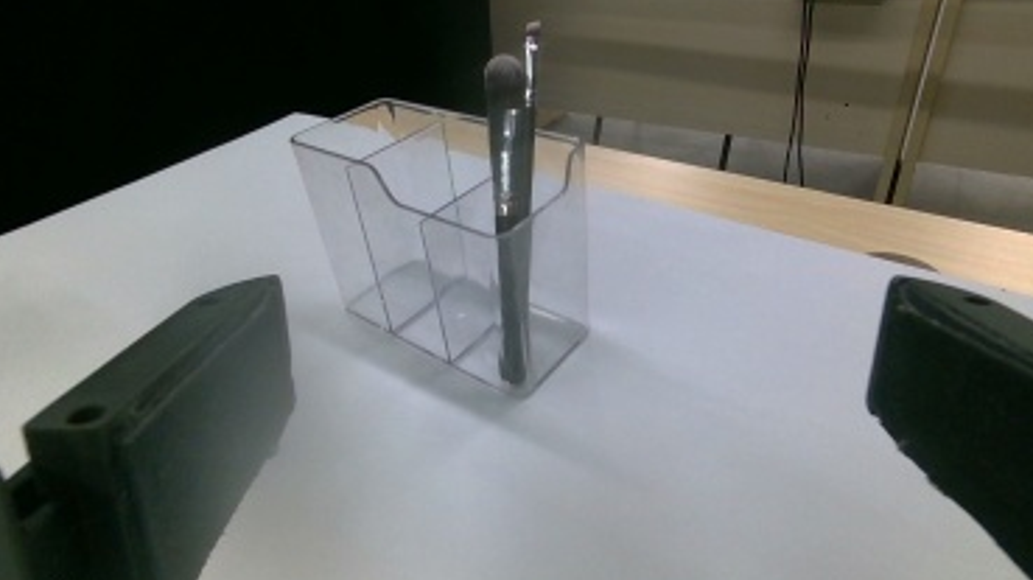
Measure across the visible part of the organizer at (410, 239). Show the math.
Real size ≈ 15.1 cm
Edge pixels: (418, 103), (528, 394)
Apparent size = √((528 - 418)² + (394 - 103)²) = 311 px
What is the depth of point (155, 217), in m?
0.45
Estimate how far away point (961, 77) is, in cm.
118.5
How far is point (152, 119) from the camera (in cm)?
88.6
